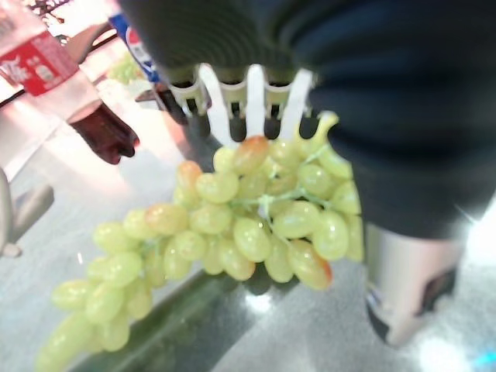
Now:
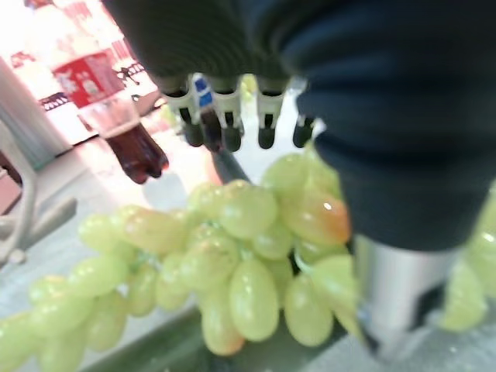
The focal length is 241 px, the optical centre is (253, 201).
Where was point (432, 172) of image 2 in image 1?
on the gripper
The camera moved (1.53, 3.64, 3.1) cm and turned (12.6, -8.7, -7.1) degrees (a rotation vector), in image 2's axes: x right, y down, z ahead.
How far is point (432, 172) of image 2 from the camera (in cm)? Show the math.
In image 1: it moves with the camera, so can't triangulate
Depth by eye ~ 4.5 cm
